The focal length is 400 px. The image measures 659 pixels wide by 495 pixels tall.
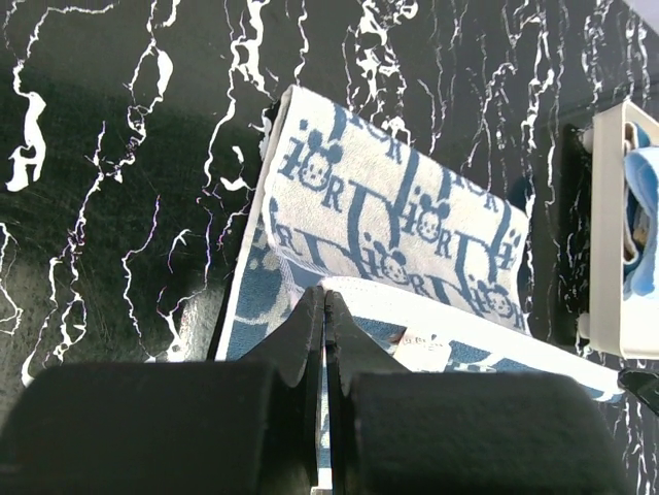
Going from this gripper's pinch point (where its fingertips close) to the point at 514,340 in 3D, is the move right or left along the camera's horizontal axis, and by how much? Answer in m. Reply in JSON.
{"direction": "right", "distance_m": 0.094}

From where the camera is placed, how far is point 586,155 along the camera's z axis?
0.494 metres

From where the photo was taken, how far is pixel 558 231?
0.453m

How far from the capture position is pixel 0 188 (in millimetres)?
197

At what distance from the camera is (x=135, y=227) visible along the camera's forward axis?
0.747 feet

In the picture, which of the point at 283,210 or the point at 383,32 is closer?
the point at 283,210

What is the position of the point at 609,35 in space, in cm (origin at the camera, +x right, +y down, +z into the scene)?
(38.0, -29.5, 54.3)

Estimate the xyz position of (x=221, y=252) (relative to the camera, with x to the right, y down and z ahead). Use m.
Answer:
(-0.069, 0.001, 0.253)

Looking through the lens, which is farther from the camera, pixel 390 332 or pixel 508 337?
pixel 508 337

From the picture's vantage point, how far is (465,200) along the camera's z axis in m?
0.349

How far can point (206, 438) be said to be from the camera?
0.031 m

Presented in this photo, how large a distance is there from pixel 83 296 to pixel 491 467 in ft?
0.766

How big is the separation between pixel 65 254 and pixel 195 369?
21.7cm

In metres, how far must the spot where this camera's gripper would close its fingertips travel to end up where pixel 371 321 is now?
0.025

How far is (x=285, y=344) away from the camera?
0.298 ft

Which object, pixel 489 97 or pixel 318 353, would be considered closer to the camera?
pixel 318 353

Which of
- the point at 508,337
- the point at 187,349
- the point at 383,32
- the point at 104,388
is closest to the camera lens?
the point at 104,388

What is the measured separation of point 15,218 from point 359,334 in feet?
0.647

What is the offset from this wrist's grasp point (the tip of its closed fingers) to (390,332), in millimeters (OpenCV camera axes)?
(27, 15, 22)

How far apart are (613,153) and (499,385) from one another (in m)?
0.528

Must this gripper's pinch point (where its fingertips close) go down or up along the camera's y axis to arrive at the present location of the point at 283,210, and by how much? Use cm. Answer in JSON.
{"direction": "up", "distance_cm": 4.6}

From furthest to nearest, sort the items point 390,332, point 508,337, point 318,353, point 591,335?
point 591,335 → point 508,337 → point 390,332 → point 318,353

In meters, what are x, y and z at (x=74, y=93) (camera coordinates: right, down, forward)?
(-0.139, -0.085, 0.215)

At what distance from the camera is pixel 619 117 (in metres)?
0.449

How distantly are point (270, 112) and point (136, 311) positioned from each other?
0.154 m

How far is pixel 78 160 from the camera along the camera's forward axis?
0.704 ft

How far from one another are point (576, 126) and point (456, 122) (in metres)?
0.217
